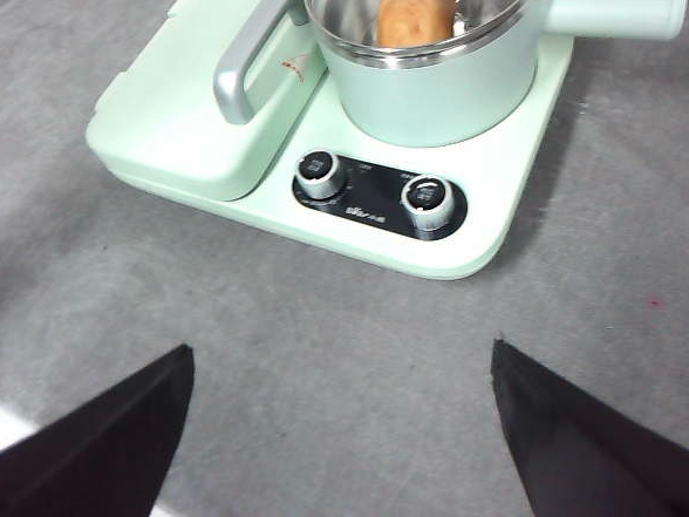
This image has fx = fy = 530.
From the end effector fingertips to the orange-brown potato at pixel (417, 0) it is 292 millimeters.
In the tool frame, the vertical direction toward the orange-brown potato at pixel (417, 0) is up.
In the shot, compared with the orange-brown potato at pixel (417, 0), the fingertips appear lower.
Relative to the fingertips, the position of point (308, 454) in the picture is lower.
